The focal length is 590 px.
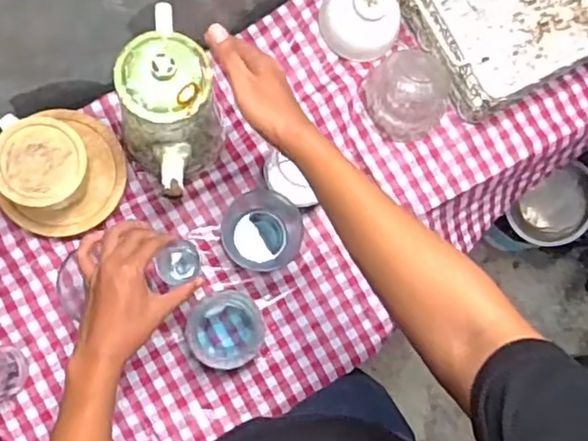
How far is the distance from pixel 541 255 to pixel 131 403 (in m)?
1.248

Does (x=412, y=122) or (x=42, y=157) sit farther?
(x=412, y=122)

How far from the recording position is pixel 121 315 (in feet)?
1.831

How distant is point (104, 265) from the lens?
566 mm

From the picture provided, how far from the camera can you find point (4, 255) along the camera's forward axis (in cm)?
73.5

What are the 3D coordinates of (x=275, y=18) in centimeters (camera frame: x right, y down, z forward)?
(-2.6, -27.7, 81.3)

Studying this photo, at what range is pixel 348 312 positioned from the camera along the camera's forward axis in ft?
2.555

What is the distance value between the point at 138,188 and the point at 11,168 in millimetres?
165

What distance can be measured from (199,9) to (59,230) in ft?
1.048

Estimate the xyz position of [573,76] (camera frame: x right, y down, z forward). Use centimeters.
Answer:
(39.8, -20.5, 84.2)

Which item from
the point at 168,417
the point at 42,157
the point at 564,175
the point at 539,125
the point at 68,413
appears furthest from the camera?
the point at 564,175

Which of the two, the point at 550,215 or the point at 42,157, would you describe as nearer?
the point at 42,157

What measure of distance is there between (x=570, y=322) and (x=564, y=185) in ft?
1.389

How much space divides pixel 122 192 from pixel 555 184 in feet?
3.610

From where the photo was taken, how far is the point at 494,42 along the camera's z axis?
833 mm

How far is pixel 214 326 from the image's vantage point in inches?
29.38

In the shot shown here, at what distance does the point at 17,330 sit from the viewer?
0.724 m

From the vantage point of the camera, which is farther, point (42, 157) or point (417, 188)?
point (417, 188)

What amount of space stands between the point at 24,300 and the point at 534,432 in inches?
24.47

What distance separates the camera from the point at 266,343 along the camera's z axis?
0.763 metres

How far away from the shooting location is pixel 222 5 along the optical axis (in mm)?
755

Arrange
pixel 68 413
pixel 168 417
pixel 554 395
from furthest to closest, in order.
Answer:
1. pixel 168 417
2. pixel 68 413
3. pixel 554 395

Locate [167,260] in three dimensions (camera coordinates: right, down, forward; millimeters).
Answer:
(-141, 44, 658)
